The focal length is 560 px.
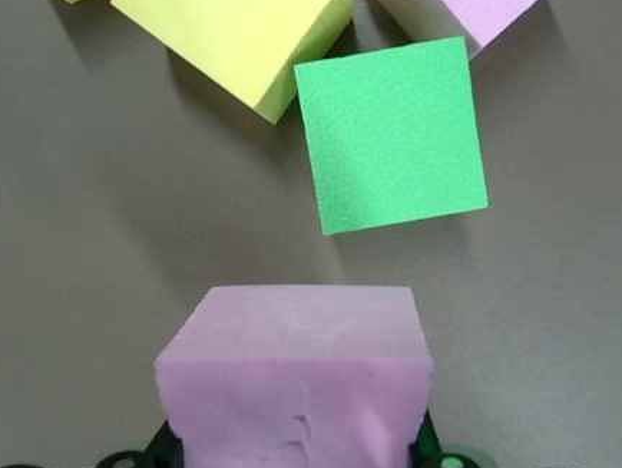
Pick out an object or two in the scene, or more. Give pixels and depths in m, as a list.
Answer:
- pink block [291,434]: 0.126 m

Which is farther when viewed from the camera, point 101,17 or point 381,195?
point 101,17

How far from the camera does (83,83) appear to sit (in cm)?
25.6

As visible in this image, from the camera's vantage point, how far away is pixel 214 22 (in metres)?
0.19

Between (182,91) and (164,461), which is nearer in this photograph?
(164,461)

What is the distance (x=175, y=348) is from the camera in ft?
0.42

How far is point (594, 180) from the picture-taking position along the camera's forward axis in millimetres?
250

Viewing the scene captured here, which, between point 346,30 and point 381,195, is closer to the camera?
point 381,195

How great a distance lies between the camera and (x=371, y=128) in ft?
0.63

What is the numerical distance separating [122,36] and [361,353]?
7.83 inches

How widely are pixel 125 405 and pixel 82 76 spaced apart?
15.6cm

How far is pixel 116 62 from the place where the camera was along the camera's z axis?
0.25m

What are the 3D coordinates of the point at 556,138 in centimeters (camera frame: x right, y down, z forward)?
(11.3, -4.4, 24.9)

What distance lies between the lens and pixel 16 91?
0.844ft

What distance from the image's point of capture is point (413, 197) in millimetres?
194

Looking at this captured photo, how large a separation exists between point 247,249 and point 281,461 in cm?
14.3

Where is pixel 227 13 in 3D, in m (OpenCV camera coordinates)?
(-0.029, -0.076, 0.191)

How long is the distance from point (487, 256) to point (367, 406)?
0.505 ft
